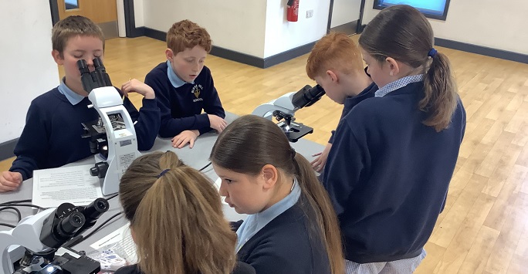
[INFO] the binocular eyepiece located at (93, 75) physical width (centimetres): 10.6
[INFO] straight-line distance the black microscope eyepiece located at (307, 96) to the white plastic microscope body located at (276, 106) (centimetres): 12.1
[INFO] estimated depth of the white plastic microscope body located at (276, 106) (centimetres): 221.1
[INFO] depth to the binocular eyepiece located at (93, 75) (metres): 1.927
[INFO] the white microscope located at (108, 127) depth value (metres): 1.839
